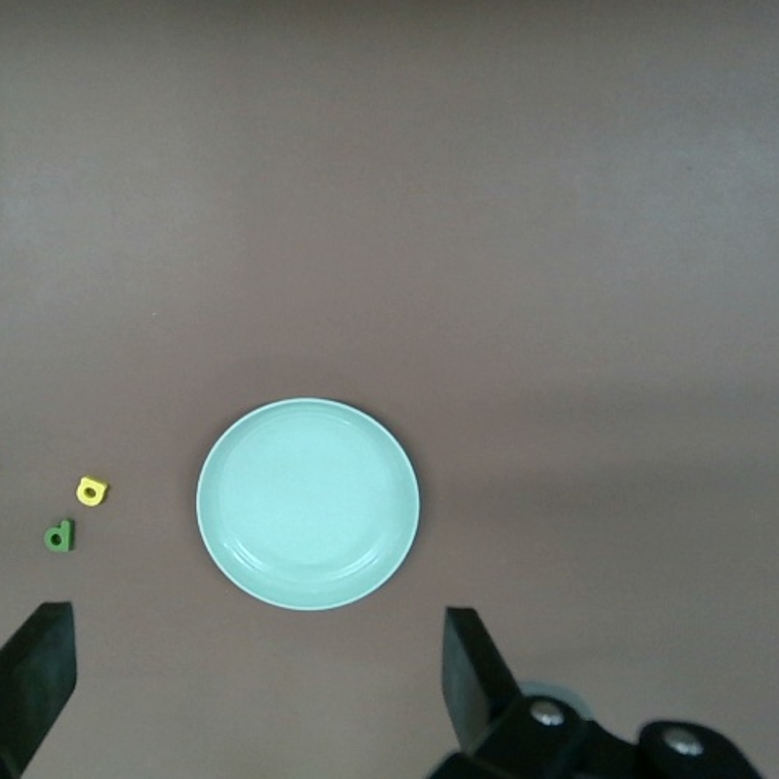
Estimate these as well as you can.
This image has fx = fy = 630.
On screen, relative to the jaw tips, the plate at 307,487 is higher.
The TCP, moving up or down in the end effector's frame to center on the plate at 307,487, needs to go 76 millimeters down.
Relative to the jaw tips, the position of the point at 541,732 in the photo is lower.
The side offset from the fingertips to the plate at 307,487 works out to 16 millimeters right.
